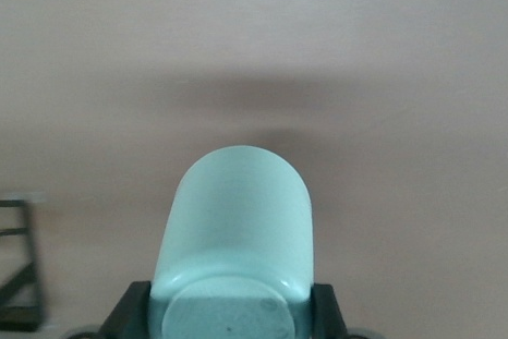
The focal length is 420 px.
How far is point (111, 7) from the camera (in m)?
0.333
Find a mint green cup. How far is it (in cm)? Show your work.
Location: (229, 310)
Opposite edges: (157, 266), (312, 270)
Size in pixels = √((312 − 157)² + (270 − 266)²) = 155 px
Physical size ≈ 5.4 cm
Depth = focal length × physical size / size in pixels = 420 × 5.4 / 155 = 14.6 cm
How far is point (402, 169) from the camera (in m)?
0.363
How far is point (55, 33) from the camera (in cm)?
33.9
